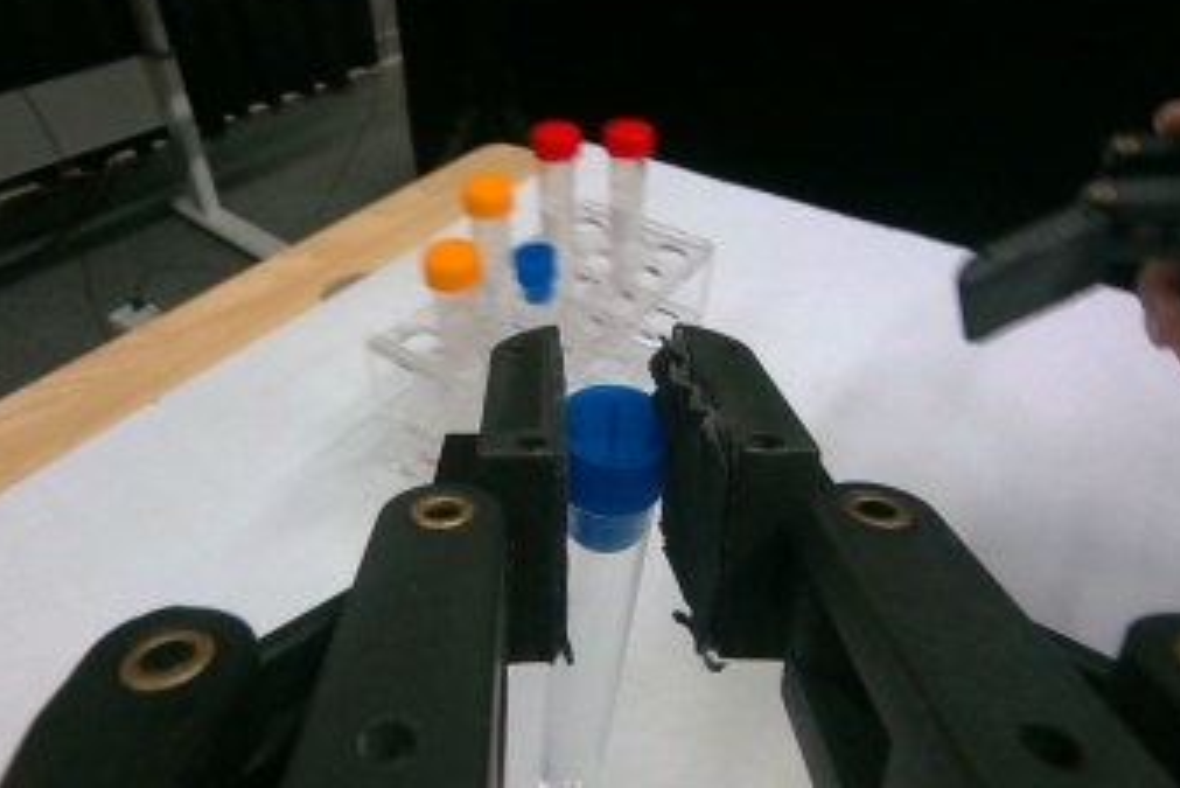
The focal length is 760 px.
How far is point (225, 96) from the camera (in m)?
2.21
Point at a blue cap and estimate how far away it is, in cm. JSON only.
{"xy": [611, 411], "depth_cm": 10.2}
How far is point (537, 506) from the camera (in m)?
0.08
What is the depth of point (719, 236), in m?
0.52
